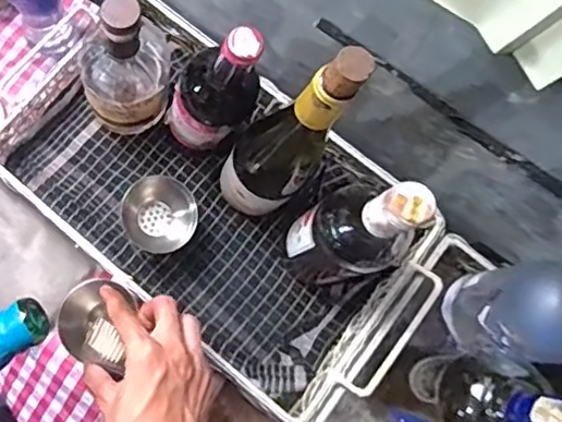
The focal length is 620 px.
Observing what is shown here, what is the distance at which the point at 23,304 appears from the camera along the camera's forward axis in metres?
0.420

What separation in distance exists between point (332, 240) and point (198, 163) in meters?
0.217

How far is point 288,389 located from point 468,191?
257 mm

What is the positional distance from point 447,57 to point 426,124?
107mm

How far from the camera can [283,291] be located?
70.2 centimetres

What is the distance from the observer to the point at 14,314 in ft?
1.351

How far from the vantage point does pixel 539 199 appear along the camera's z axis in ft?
1.873

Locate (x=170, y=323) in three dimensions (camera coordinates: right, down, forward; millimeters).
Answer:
(-92, 89, 510)

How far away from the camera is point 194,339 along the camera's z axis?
525mm

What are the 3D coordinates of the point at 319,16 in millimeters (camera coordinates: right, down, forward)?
(31, -163, 522)

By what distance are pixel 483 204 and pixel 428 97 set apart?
146 millimetres

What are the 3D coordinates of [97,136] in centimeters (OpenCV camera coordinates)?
(-20.9, -8.3, 67.8)

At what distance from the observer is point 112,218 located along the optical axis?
0.669 metres

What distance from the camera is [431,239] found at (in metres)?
0.668

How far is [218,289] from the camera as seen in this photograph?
68.4cm

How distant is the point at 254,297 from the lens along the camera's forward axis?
0.693 metres
